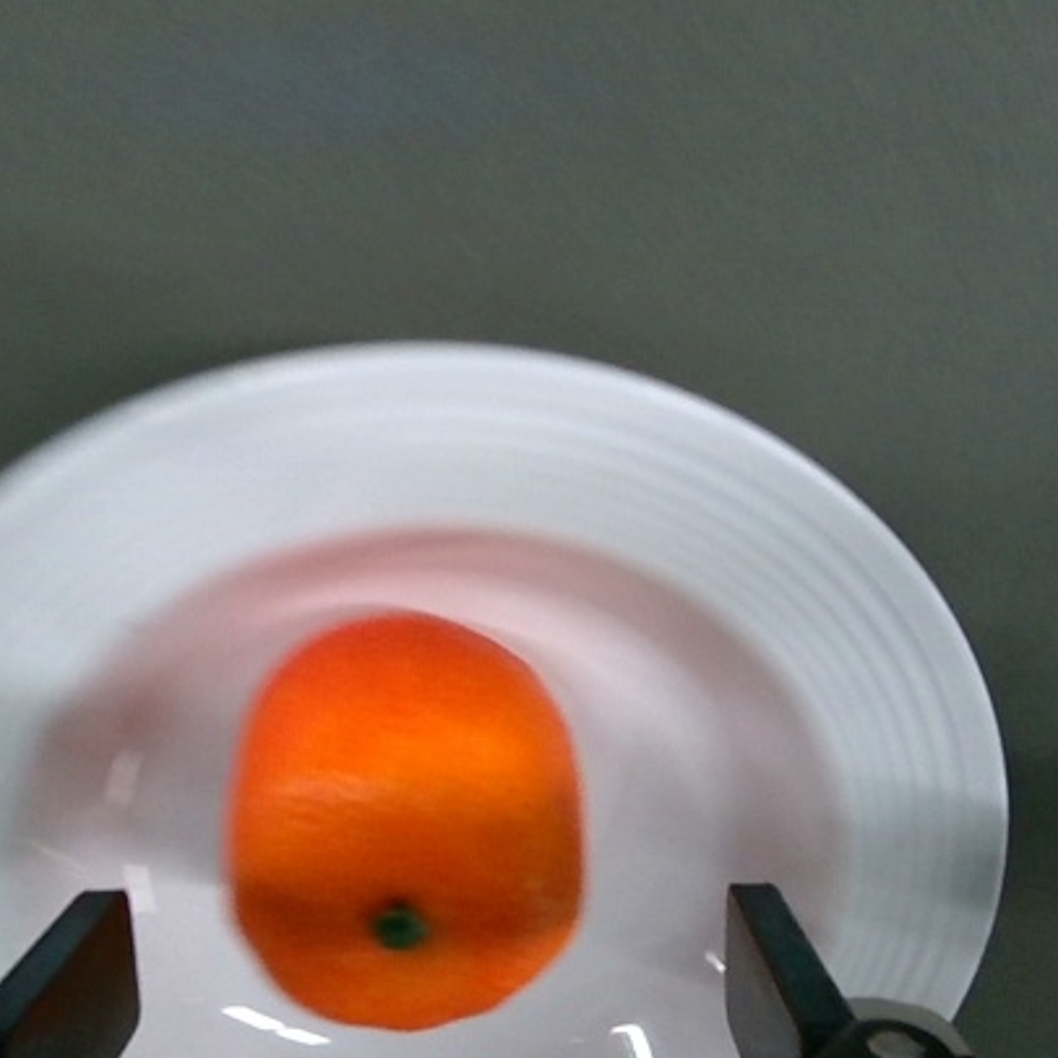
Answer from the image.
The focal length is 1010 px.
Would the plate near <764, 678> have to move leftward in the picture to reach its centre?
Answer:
yes
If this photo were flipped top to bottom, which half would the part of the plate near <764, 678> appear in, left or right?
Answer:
right
